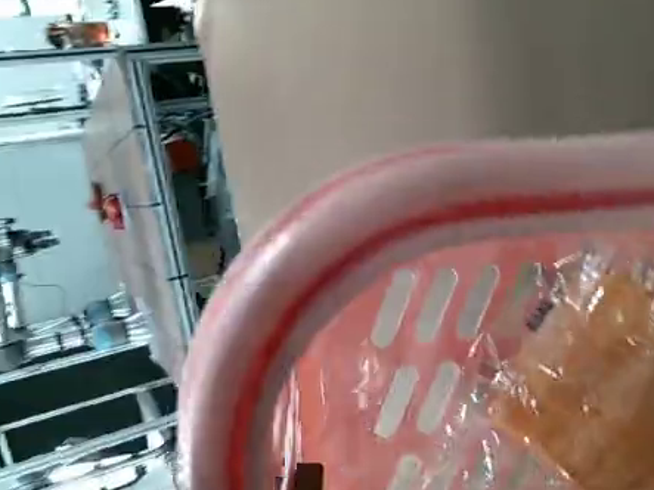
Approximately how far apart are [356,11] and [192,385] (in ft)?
2.067

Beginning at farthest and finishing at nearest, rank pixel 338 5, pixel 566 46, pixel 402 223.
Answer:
1. pixel 338 5
2. pixel 566 46
3. pixel 402 223

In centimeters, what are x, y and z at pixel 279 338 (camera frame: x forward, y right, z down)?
(8.2, -0.7, 1.4)

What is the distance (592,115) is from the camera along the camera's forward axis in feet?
1.327

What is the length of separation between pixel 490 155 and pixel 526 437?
19.7 cm

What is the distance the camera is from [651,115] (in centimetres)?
36.6

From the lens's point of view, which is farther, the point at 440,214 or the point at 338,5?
the point at 338,5

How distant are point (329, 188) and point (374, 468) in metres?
0.183

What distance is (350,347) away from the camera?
0.224 m

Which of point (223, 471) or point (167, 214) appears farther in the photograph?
point (167, 214)

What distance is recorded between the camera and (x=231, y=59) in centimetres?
104.5

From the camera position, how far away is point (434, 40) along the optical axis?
53.9cm

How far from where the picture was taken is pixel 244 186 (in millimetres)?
1131

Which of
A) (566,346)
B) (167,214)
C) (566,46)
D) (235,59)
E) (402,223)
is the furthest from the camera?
(167,214)

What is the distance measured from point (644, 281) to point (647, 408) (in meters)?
0.060

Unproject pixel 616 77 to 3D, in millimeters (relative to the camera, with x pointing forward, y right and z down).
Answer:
(384, 190, -109)

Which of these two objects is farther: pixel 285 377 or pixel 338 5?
pixel 338 5

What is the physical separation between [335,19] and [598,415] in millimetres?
571

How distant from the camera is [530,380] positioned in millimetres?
239

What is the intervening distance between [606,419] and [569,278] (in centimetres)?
6.8

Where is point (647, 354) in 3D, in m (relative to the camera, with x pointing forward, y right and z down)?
(0.226, 0.128, 0.044)

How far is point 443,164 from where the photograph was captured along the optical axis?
84 mm

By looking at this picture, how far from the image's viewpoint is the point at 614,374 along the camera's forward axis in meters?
0.232
